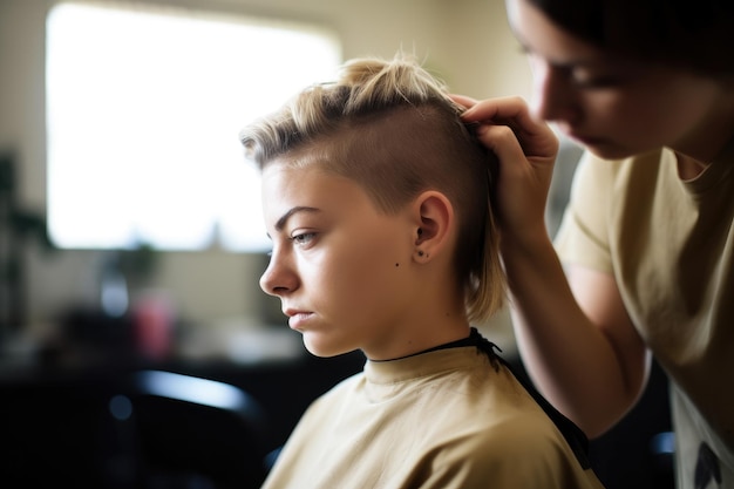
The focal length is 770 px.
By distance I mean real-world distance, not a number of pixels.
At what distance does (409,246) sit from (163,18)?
3.35 metres

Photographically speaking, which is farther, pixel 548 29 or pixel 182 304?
pixel 182 304

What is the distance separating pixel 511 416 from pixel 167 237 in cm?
335

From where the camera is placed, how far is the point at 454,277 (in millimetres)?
1060

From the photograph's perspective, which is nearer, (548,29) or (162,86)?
(548,29)

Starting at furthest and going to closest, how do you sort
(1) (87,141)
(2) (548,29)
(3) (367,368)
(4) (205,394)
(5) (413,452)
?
(1) (87,141)
(4) (205,394)
(3) (367,368)
(5) (413,452)
(2) (548,29)

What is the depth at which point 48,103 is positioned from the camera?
12.2 ft

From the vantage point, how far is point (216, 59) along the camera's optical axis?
409 cm

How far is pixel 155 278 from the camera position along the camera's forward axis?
3953 mm

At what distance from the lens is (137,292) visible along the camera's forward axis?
387 centimetres

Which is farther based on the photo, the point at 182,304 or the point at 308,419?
the point at 182,304

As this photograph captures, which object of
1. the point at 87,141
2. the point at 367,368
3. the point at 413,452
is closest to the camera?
the point at 413,452

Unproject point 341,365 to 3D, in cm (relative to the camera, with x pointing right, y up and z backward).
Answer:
(-12, -55, -354)

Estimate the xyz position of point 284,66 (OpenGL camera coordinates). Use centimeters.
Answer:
(-46, 99, -429)

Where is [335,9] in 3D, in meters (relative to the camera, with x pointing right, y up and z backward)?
(-0.18, 1.36, -4.47)

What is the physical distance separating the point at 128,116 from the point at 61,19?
1.79 ft

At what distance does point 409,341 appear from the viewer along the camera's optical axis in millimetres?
1021

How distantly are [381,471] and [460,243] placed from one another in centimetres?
32

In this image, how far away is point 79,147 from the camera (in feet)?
12.4

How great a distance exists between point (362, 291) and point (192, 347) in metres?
2.77

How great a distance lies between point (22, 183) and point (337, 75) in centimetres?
308

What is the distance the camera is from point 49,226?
3.72 meters

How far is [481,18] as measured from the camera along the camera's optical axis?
15.0 ft
